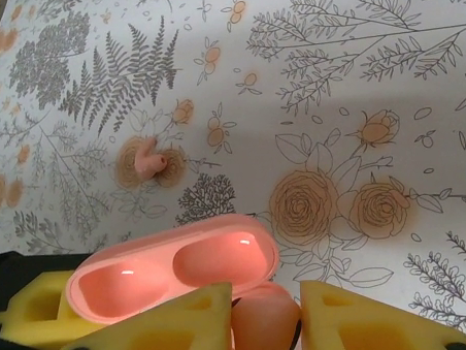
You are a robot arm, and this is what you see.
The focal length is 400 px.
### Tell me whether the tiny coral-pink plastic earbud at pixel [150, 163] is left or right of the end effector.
left

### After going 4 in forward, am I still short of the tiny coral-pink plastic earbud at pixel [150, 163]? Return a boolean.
true

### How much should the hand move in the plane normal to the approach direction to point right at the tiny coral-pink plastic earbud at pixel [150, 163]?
3.0 in to the left / 2.1 in down

